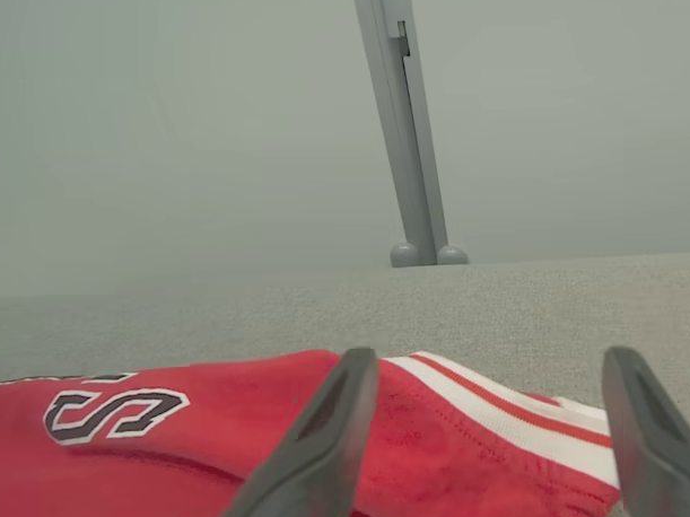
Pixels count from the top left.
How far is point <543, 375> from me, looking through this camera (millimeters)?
262 mm
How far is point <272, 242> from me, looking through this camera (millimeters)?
817 mm
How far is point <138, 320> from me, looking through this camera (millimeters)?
432 mm
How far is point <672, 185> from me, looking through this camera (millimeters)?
584 mm
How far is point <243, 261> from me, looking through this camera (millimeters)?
843 mm
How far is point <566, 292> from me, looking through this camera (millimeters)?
337 mm
